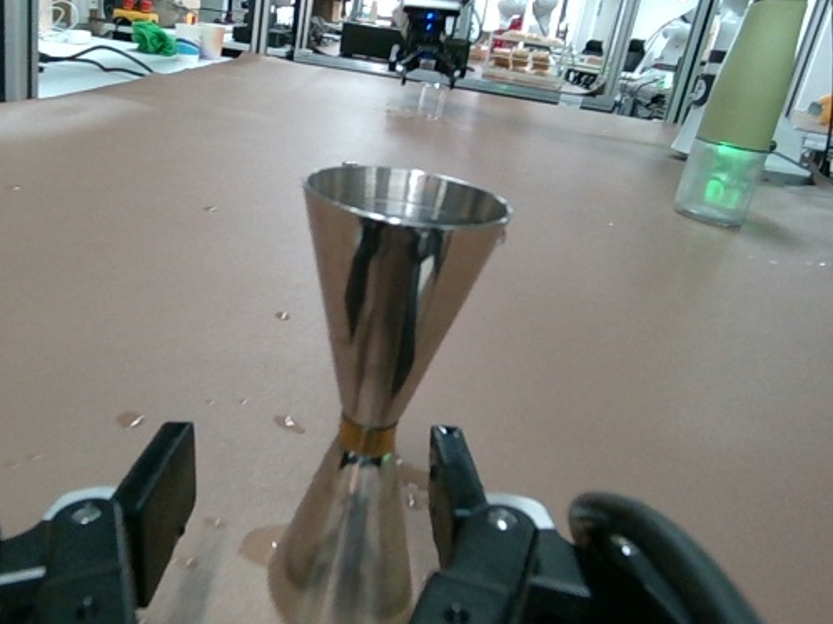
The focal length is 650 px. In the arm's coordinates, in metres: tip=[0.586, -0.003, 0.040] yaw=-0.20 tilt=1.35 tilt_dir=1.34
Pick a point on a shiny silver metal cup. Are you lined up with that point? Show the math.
Shiny silver metal cup: pixel (406, 239)
Going straight down, the gripper lands at: (310, 475)
Error right in the image ≈ 0.014 m
Error up in the image ≈ -0.012 m, after correcting for the viewing angle (in raw pixels, the point is above the landing spot)
Image right, in the arm's axes = (cos(yaw), sin(yaw)) = (cos(-0.20), sin(-0.20)) = (0.980, -0.199)
Image up, in the arm's axes = (-sin(yaw), cos(yaw)) = (0.199, 0.980)
Move = error right × image right + error up × image up = 0.014 × (0.980, -0.199) + (-0.012) × (0.199, 0.980) = (0.011, -0.015) m
New position = tip + move = (0.586, -0.003) + (0.011, -0.015) = (0.597, -0.018) m
Length of the move = √(0.011² + (-0.015)²) = 0.019 m
Lined up (within 0.02 m)? 0.019 < 0.02, so yes
